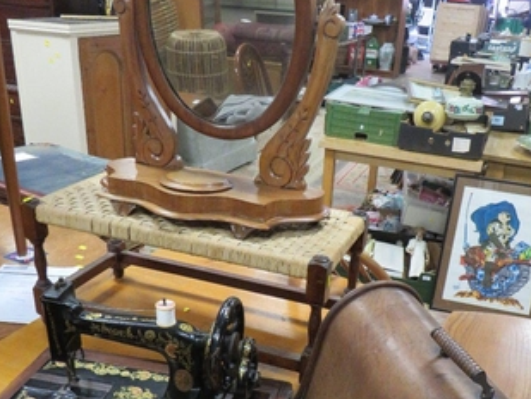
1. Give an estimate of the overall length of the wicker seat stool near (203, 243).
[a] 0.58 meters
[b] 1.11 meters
[a]
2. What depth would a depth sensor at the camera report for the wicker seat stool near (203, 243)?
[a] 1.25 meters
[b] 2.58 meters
[a]
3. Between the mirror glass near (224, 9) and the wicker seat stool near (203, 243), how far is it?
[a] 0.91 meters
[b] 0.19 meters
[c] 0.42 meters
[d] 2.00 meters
[c]
